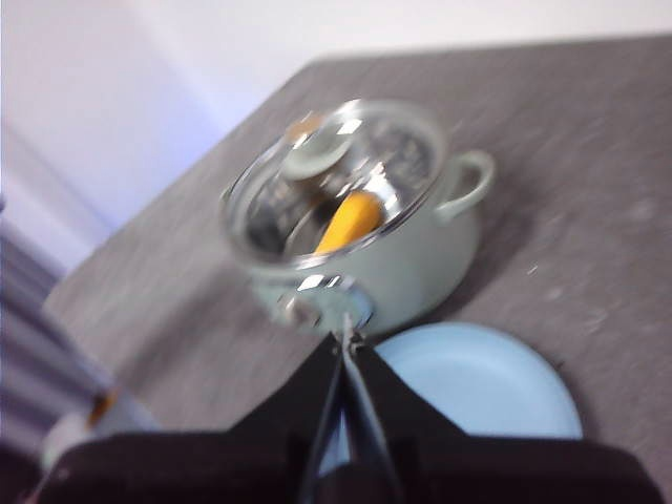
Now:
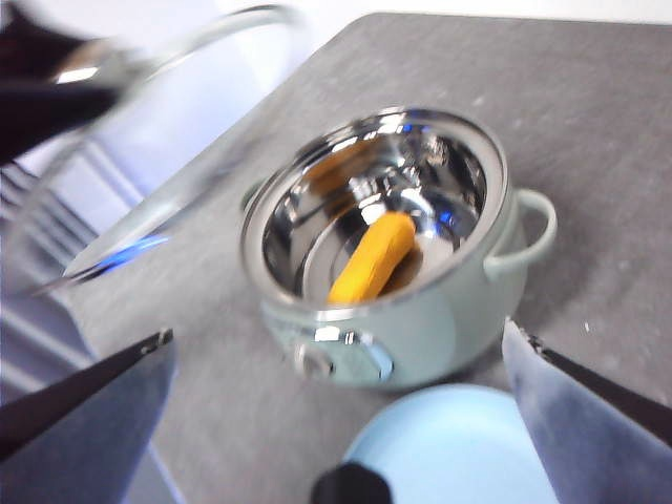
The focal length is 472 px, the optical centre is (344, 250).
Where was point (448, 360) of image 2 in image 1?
[420, 301]
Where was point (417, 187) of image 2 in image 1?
[378, 175]
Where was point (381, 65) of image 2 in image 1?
[337, 95]
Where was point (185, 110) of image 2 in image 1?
[152, 158]
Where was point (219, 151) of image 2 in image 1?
[194, 179]
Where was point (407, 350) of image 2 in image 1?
[382, 290]
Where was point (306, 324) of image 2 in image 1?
[292, 277]
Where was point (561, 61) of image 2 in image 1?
[489, 76]
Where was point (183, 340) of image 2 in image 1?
[175, 336]
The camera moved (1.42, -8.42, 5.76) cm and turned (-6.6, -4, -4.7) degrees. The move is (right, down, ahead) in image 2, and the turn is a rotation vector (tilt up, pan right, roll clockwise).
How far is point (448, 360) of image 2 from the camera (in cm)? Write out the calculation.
In image 1: (420, 301)
Lens distortion: small
Without the rotation = (420, 301) rotated by (6.6, 4, 4.7) degrees = (451, 254)
Shift in y = 254 - 360 = -106 px
Pixels from centre = 254 - 250 = 4 px
Depth = (focal length * move down - pixels from centre * move ahead) / shift = (472 * (-8.42) - 4 * 5.76) / (-106) = (-3974.24 - 23.04) / (-106) = -3997.28 / (-106) = 37.7 cm
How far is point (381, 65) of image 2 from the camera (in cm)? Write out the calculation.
In image 1: (337, 95)
Lens distortion: small
Without the rotation = (337, 95) rotated by (6.6, 4, 4.7) degrees = (386, 33)
Shift in y = 33 - 65 = -32 px
Pixels from centre = 33 - 250 = -217 px
Depth = (focal length * move down - pixels from centre * move ahead) / shift = (472 * (-8.42) - (-217) * 5.76) / (-32) = (-3974.24 - (-1249.92)) / (-32) = -2724.32 / (-32) = 85.1 cm
